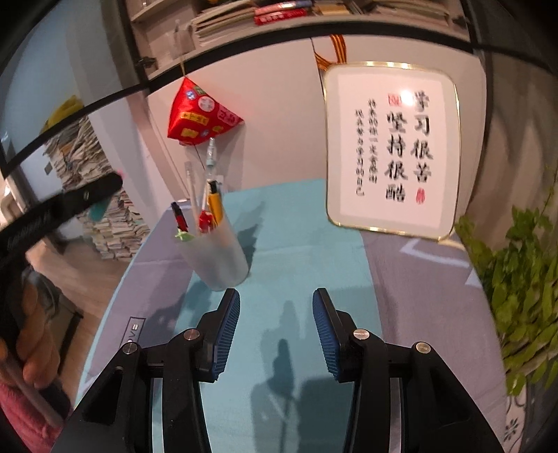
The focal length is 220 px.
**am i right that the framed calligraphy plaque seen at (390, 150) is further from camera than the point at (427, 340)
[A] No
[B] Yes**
B

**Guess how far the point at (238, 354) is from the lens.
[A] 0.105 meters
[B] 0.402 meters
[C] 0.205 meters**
C

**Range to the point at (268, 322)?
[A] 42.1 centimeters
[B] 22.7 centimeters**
B

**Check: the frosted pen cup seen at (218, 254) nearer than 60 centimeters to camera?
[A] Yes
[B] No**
A

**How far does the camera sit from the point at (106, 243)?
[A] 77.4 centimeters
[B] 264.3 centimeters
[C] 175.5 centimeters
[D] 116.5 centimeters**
D

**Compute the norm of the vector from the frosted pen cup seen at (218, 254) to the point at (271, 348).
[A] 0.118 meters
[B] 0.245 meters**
A

